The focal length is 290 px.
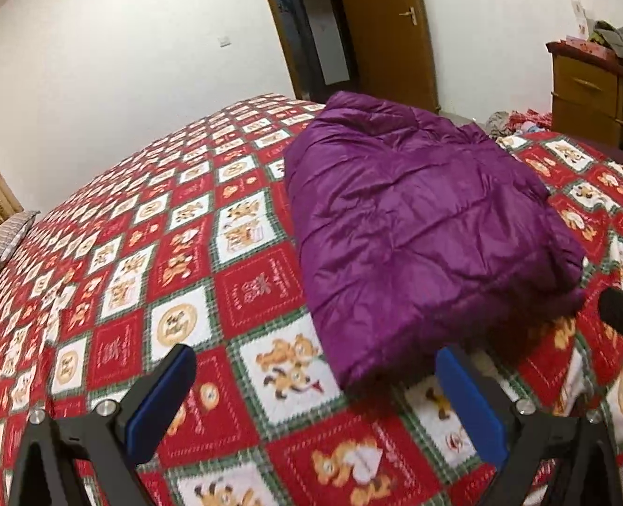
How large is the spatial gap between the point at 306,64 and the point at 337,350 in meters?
4.28

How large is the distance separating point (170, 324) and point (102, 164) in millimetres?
2388

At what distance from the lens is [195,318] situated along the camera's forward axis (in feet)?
0.93

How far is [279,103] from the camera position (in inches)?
39.61

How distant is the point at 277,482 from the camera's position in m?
0.16

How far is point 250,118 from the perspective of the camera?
0.93m

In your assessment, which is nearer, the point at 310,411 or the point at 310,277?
the point at 310,411

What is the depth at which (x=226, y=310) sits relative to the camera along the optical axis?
0.28 meters

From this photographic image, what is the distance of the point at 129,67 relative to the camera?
158.6 centimetres

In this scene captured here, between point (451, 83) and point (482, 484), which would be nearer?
point (482, 484)

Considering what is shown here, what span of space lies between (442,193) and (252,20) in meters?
2.57

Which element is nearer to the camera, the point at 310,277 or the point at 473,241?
the point at 473,241

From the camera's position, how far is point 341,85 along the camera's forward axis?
3.84 meters

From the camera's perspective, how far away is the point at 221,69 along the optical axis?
1.96 meters

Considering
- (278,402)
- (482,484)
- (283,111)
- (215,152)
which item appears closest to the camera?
(482,484)

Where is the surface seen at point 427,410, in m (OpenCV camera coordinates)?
(0.086, 0.116, 0.179)

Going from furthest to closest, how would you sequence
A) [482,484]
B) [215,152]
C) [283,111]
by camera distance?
[283,111] > [215,152] > [482,484]

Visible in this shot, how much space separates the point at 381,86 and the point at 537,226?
296.3 centimetres

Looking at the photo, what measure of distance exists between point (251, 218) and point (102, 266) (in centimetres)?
31.4

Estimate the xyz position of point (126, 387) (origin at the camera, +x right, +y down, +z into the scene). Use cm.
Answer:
(-19.5, 13.8, 23.2)

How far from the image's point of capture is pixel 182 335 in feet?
0.88

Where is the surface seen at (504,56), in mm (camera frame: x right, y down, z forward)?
(1263, -1321, 1242)

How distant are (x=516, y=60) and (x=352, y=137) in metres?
1.90
